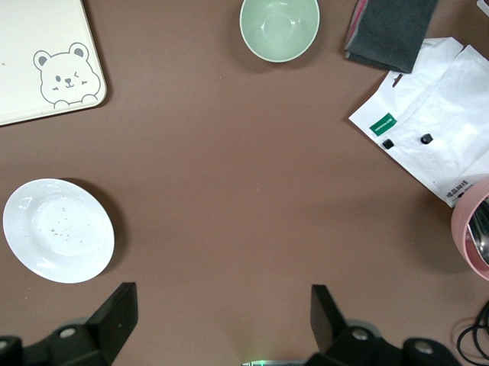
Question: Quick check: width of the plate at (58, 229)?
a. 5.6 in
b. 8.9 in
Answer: b. 8.9 in

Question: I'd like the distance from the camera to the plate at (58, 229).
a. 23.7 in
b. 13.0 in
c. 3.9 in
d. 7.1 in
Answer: a. 23.7 in

